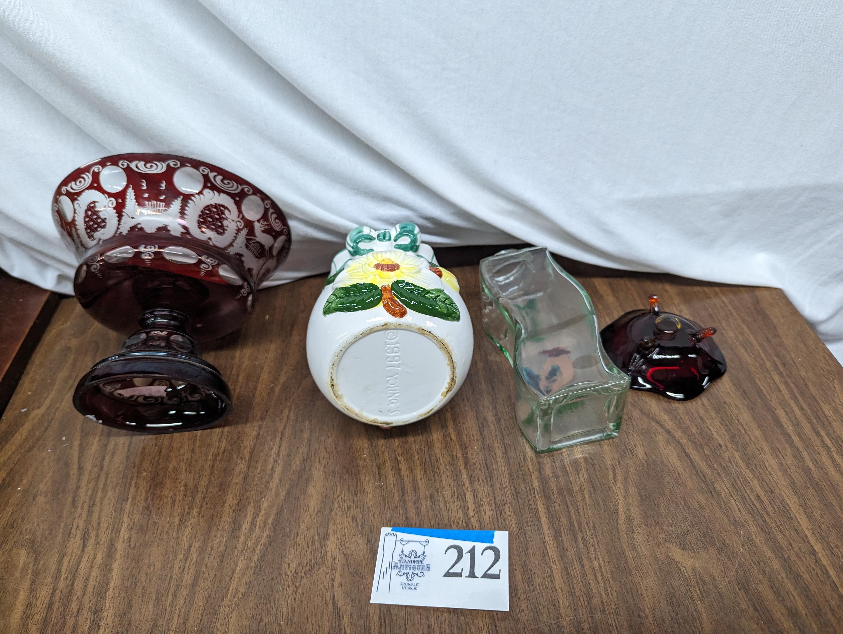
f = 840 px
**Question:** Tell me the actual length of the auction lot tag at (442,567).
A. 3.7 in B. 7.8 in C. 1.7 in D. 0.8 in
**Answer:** A. 3.7 in

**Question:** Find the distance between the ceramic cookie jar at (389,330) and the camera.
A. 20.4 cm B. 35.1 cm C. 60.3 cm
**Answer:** C. 60.3 cm

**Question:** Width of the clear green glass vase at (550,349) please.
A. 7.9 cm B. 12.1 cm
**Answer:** A. 7.9 cm

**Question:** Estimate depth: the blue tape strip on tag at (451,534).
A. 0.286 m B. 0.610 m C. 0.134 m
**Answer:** B. 0.610 m

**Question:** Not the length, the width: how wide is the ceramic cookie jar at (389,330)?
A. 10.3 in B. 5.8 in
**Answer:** B. 5.8 in

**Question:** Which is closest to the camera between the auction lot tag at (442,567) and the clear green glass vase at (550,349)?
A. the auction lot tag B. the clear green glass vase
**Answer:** A. the auction lot tag

